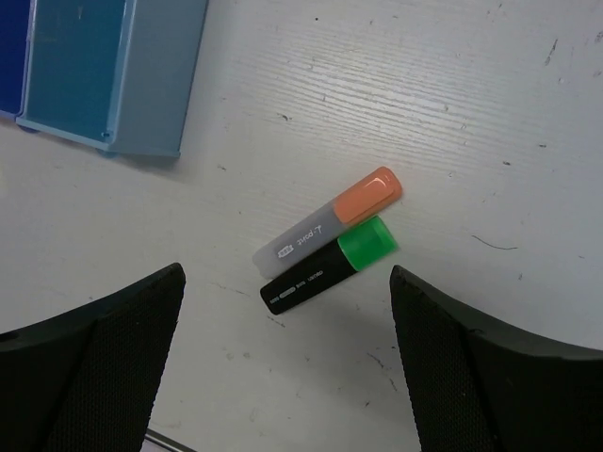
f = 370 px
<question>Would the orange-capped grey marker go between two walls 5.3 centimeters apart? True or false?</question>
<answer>true</answer>
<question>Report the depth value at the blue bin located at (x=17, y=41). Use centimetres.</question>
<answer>approximately 23.7 centimeters</answer>
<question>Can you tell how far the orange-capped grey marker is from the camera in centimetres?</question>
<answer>approximately 24.1 centimeters</answer>
